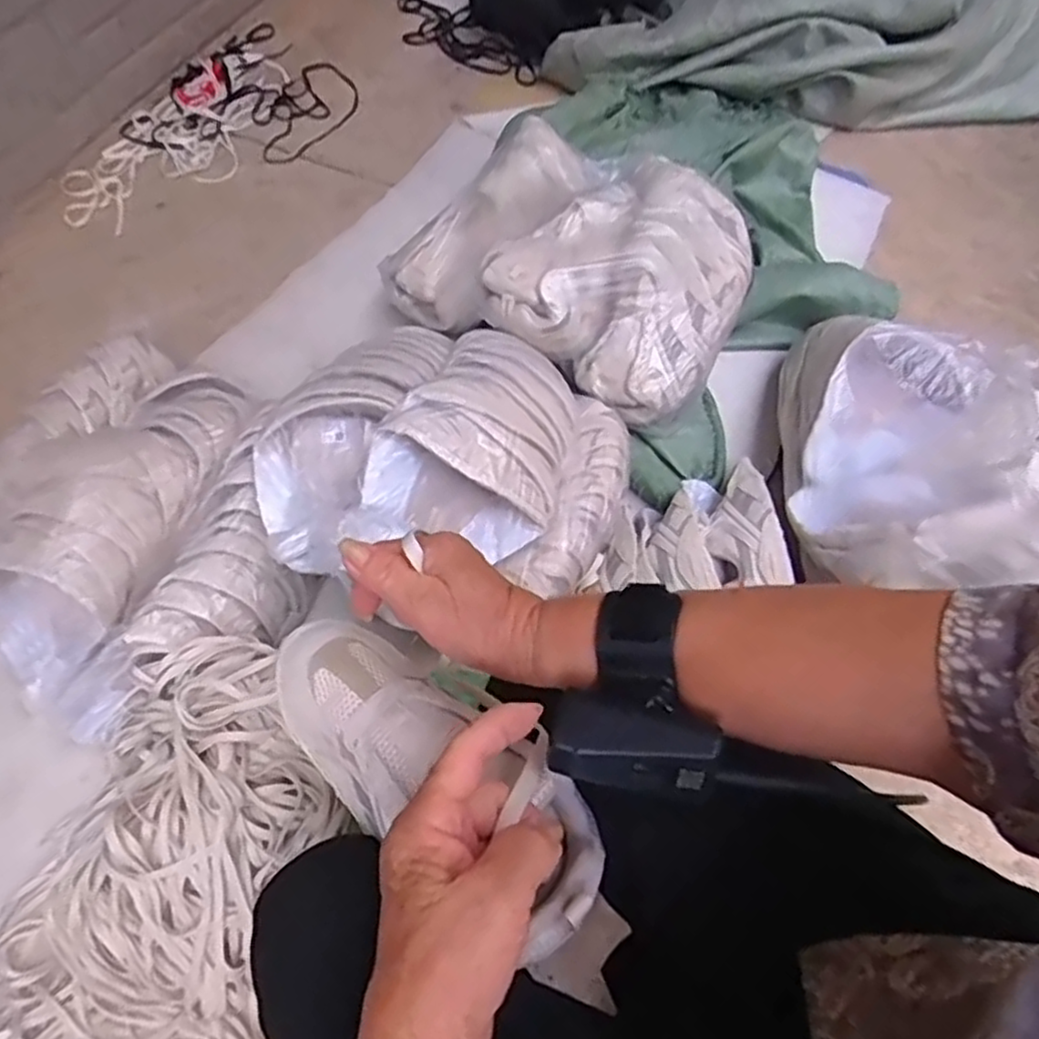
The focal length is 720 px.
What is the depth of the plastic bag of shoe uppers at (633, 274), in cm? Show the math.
Endpoints: (499, 243), (700, 392)
Real size ≈ 33.2 cm
Apparent size = sqrt((700 - 499)^2 + (392 - 243)^2) = 250 px
Distance from the camera = focal length * real size / apparent size = 720 * 33.2 / 250 = 95.6 cm
